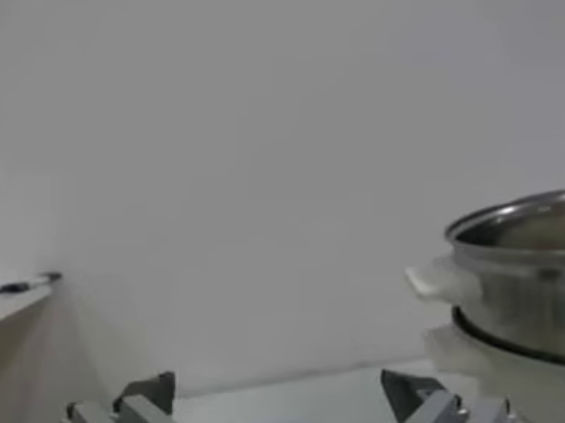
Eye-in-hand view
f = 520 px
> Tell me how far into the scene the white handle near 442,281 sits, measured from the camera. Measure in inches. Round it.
Roughly 15 inches
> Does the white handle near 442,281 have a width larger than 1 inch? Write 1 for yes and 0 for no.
1
